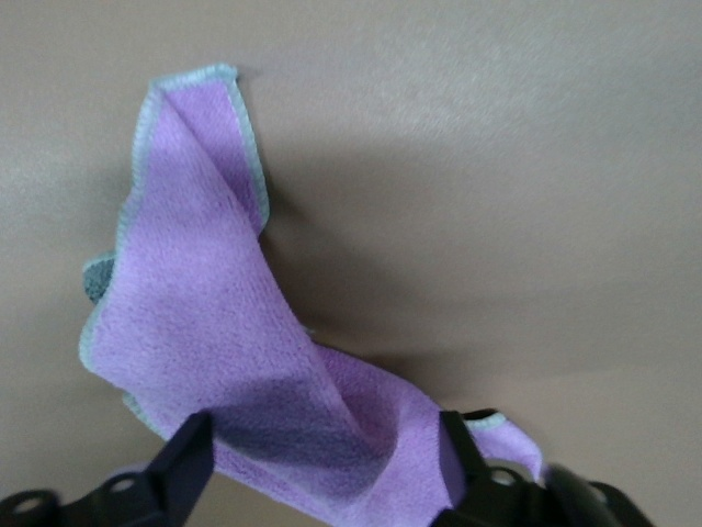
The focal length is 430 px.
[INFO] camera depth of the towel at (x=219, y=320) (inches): 5.5
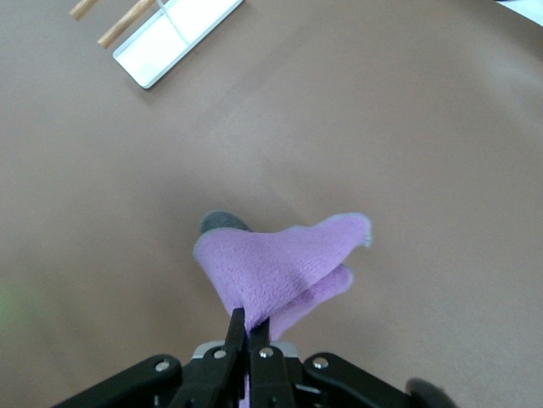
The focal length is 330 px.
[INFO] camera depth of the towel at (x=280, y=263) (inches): 6.6
